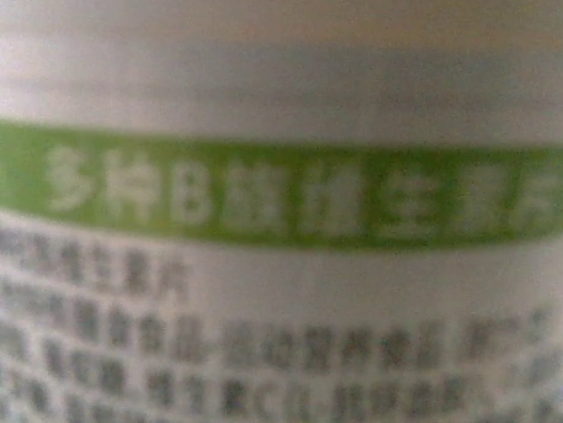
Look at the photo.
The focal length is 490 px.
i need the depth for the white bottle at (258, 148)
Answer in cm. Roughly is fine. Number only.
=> 3
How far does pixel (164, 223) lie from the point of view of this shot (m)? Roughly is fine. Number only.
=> 0.03
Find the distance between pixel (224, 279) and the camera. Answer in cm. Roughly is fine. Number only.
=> 3
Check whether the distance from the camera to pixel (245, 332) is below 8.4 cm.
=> yes
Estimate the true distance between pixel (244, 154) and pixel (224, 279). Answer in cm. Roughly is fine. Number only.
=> 1
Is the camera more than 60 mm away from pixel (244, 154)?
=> no
